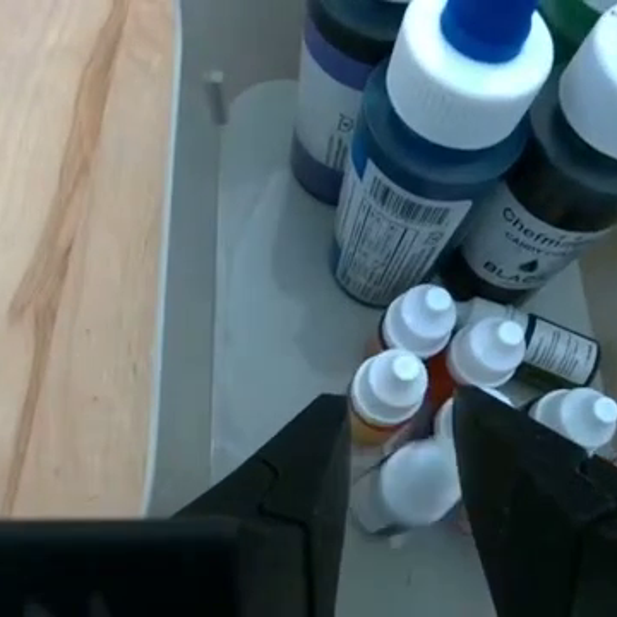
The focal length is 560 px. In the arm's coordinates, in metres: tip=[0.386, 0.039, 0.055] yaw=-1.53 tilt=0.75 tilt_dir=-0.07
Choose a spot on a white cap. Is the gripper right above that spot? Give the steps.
White cap: pixel (420, 317)
Going straight down, the gripper lands at: (391, 418)
Error right in the picture: about 0.007 m
Error up in the picture: about 0.024 m
Picture right, in the arm's axes = (cos(yaw), sin(yaw)) = (cos(-1.53), sin(-1.53)) = (0.041, -0.999)
Picture up, in the arm's axes = (-sin(yaw), cos(yaw)) = (0.999, 0.041)
Move = error right * picture right + error up * picture up = 0.007 * (0.041, -0.999) + 0.024 * (0.999, 0.041) = (0.024, -0.006) m
New position = tip + move = (0.386, 0.039) + (0.024, -0.006) = (0.410, 0.033) m
Length of the move = sqrt(0.024^2 + (-0.006)^2) = 0.025 m
Lined up (within 0.02 m)? 0.025 >= 0.02, so no
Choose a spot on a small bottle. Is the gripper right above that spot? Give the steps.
Small bottle: pixel (443, 131)
Going straight down, the gripper lands at: (391, 418)
Error right in the picture: about 0.005 m
Error up in the picture: about 0.048 m
Picture right, in the arm's axes = (cos(yaw), sin(yaw)) = (cos(-1.53), sin(-1.53)) = (0.041, -0.999)
Picture up, in the arm's axes = (-sin(yaw), cos(yaw)) = (0.999, 0.041)
Move = error right * picture right + error up * picture up = 0.005 * (0.041, -0.999) + 0.048 * (0.999, 0.041) = (0.048, -0.003) m
New position = tip + move = (0.386, 0.039) + (0.048, -0.003) = (0.434, 0.036) m
Length of the move = sqrt(0.048^2 + (-0.003)^2) = 0.048 m
Lined up (within 0.02 m)? 0.048 >= 0.02, so no
